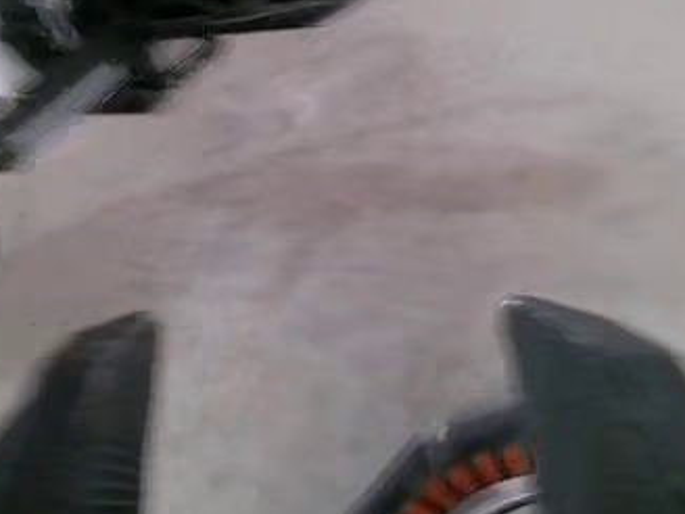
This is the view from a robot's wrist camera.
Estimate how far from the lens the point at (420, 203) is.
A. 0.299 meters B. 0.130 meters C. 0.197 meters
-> A
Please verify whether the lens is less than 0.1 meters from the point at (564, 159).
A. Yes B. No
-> B
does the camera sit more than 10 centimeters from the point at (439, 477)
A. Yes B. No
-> A
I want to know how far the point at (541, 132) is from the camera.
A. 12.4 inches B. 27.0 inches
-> A
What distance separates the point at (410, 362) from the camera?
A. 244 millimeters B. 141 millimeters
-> A
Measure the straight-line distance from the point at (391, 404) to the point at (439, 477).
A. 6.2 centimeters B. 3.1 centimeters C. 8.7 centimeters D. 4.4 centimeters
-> A
